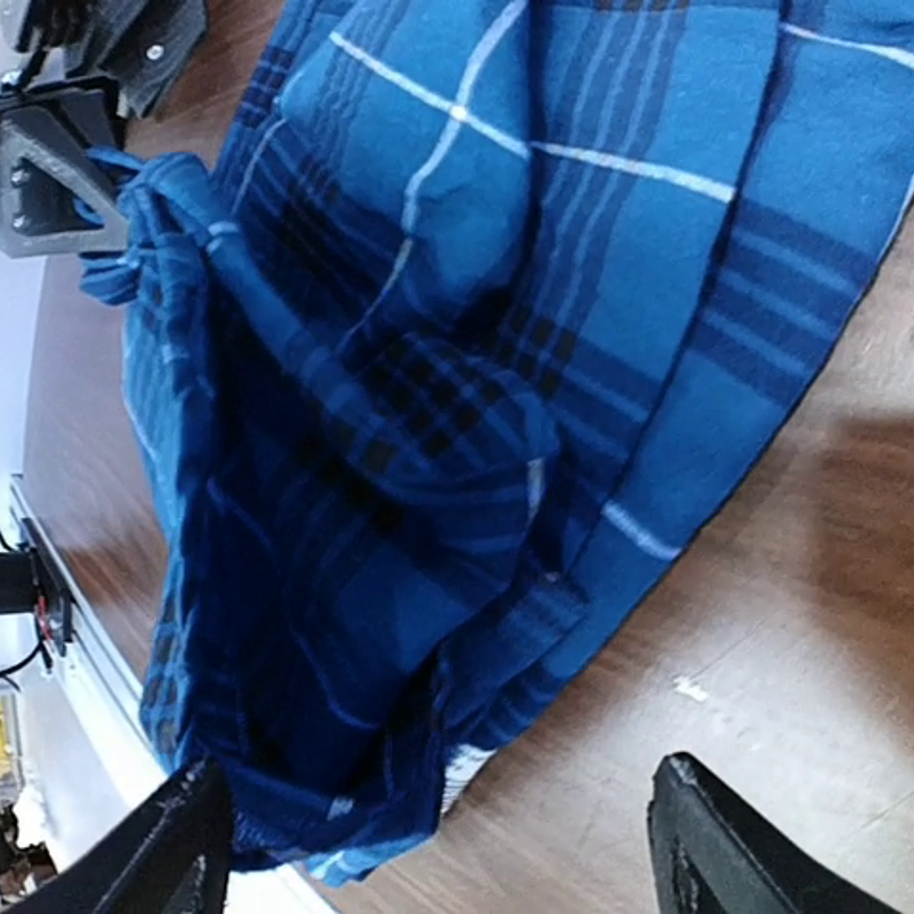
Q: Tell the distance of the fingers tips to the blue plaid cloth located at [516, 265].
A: around 12.1 cm
